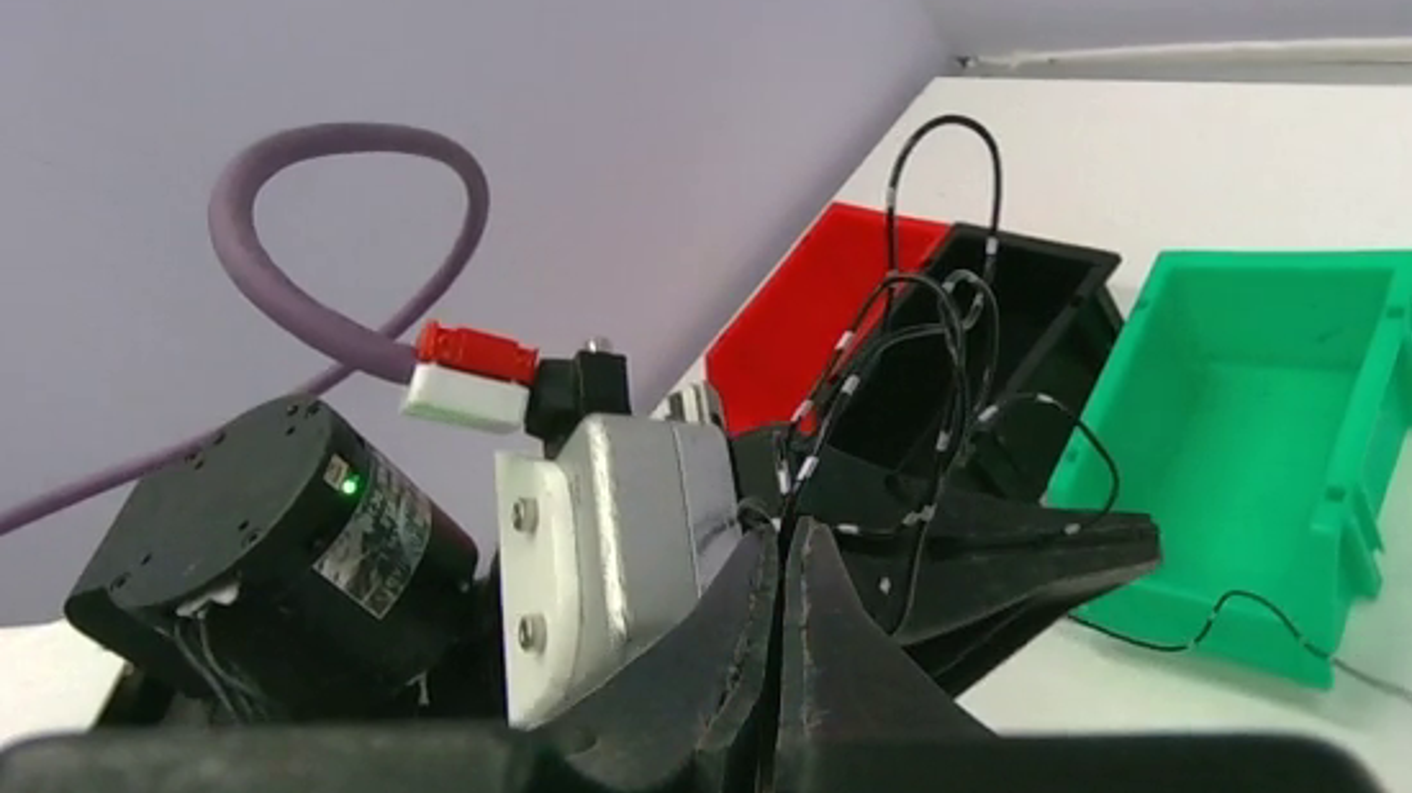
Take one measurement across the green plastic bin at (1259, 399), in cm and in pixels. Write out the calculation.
Actual size ≈ 12.7 cm
Edges: (1093, 397), (1391, 475)
Apparent size = √((1391 - 1093)² + (475 - 397)²) = 308 px
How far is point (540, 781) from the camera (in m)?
0.04
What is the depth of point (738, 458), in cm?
21.5
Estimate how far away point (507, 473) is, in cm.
16.4
